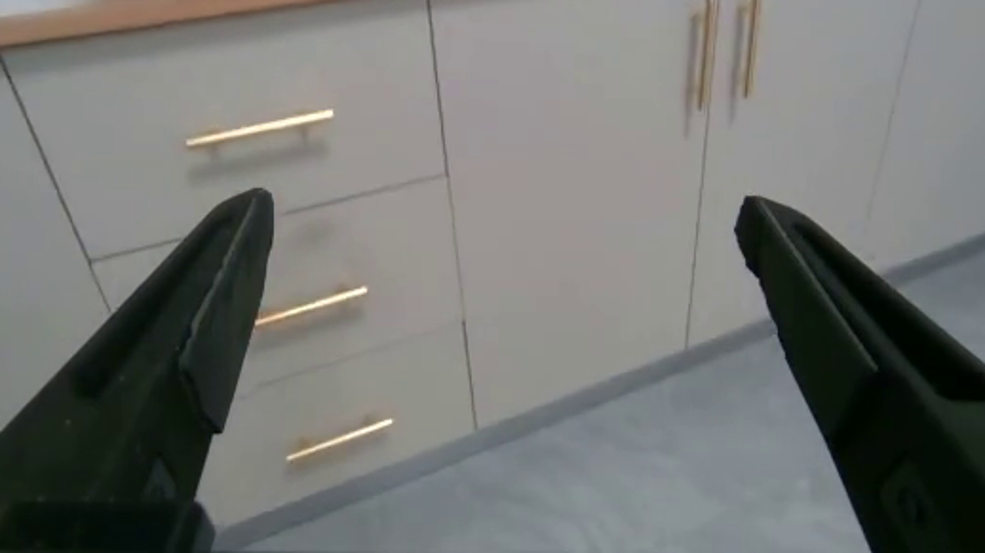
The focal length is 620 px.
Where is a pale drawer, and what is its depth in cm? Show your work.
Location: (128, 94)
Edge pixels: (46, 155), (437, 97)
Apparent span = √((437 − 46)² + (155 − 97)²) = 395 px
True span ≈ 41.5 cm
Distance = focal length × true span / apparent span = 620 × 41.5 / 395 = 65.1 cm
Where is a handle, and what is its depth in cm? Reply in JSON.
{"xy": [312, 116], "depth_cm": 68.1}
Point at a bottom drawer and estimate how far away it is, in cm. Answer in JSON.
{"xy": [350, 417], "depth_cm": 92.2}
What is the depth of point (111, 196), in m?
0.645
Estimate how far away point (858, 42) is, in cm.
102.2
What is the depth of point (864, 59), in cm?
104.7
